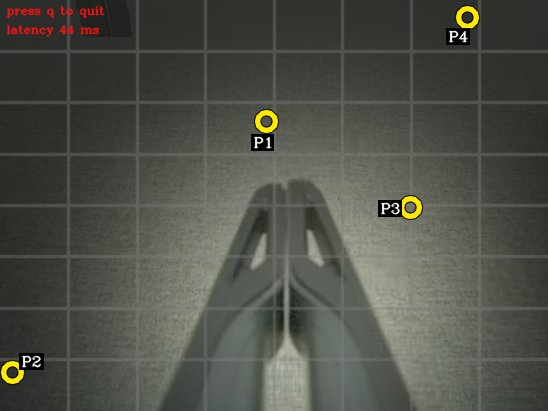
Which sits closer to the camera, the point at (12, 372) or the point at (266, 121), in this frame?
the point at (12, 372)

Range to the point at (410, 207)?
27.2cm

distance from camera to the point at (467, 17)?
74.1cm

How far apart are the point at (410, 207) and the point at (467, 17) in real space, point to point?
57.7cm

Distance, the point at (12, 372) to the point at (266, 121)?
19.4cm

